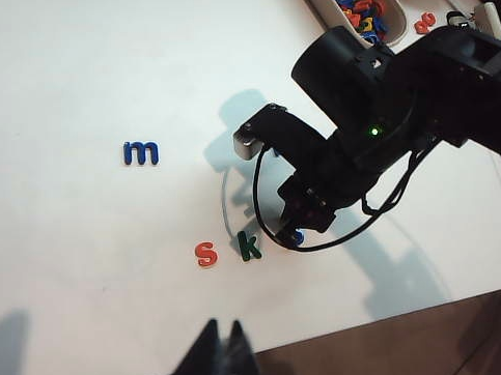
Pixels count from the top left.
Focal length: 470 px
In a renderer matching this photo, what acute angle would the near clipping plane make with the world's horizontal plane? 28 deg
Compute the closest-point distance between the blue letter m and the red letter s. 9.5 centimeters
